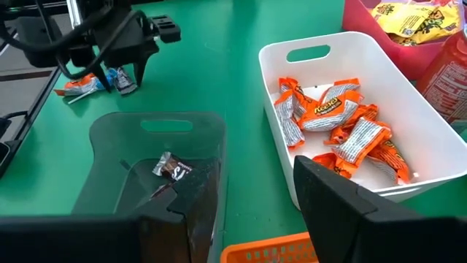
Prompt: Quick check: fingertips to the orange basket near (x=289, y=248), along the approach axis, how far?
1: 9.1 cm
2: 4.7 cm
Response: 2: 4.7 cm

Prompt: how far ahead of the gripper tips is the red can along its axis
1: 8.0 cm
2: 13.1 cm
Response: 2: 13.1 cm

Prompt: How far do I need to slide sideways to line up with the red can?
1: 19.0 cm left
2: 19.0 cm right
Response: 2: 19.0 cm right

Prompt: Does the orange basket appear on the left or right relative to the tool tip?
1: right
2: left
Response: 1: right

